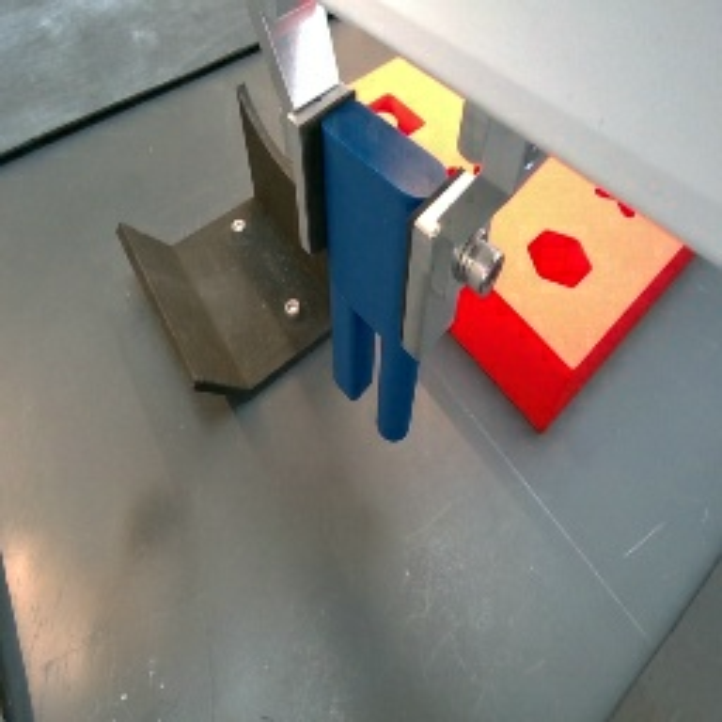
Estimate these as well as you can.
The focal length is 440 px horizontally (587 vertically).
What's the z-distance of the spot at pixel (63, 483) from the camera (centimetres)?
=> 24.6 cm.
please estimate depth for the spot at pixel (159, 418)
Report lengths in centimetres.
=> 26.5 cm.
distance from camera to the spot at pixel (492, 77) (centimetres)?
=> 7.0 cm.
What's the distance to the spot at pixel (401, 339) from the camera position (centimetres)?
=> 14.2 cm.
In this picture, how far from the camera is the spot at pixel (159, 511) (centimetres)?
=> 23.9 cm.
